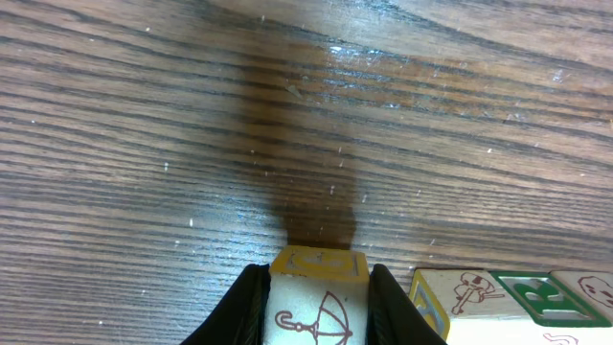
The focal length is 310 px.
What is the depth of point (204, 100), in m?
0.10
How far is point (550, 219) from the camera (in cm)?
12.6
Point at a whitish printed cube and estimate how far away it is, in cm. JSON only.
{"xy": [318, 297], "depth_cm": 8.3}
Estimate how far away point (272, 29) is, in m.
0.10
